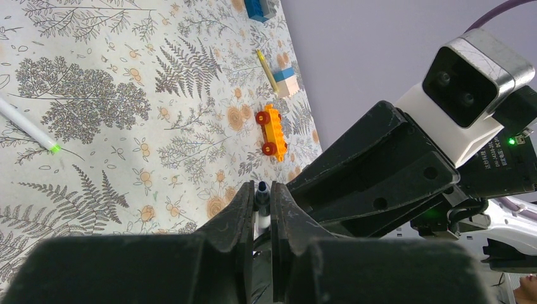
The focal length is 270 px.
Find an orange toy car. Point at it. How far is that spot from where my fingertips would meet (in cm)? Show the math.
Where the fingertips would meet: pixel (265, 189), depth ≈ 14.9 cm
Orange toy car: pixel (267, 117), depth ≈ 55.3 cm
Forward = object depth - fingertip depth = 55.3 - 14.9 = 40.4 cm
Right of the fingertips ≈ -0.2 cm
Down from the fingertips ≈ -9.5 cm
Total distance = √(forward² + right² + down²) = √(40.4² + (-0.2)² + (-9.5)²) = 41.5 cm
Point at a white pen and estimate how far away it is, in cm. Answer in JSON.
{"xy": [25, 123], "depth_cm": 23.4}
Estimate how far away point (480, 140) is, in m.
0.169
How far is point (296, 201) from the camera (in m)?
0.181
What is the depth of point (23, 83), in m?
0.245
